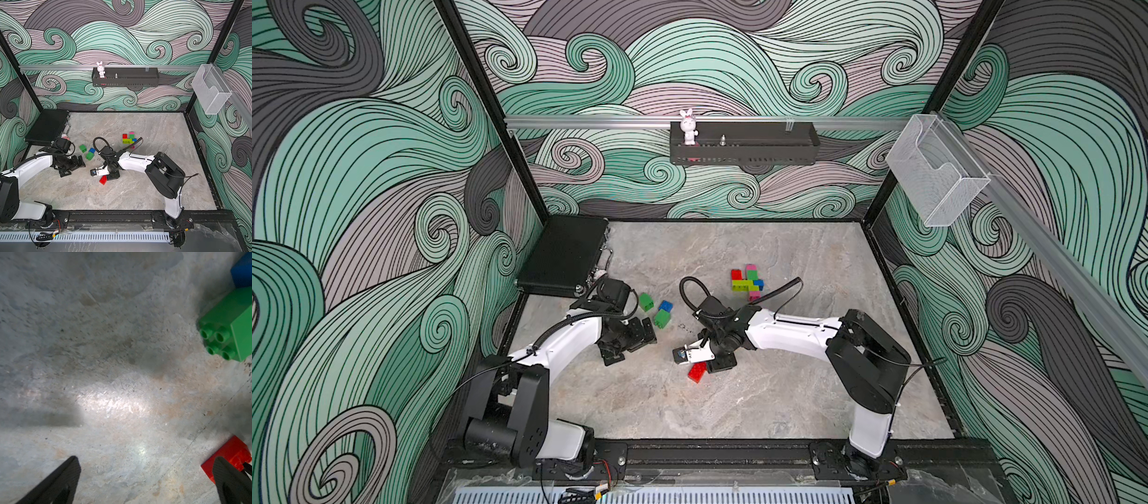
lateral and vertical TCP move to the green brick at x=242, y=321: right by 6.2 centimeters / up by 7.8 centimeters
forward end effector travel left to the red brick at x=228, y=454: 6.5 centimeters
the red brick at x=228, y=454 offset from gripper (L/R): right by 11.1 centimeters
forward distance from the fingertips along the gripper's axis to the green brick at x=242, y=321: 3.5 centimeters
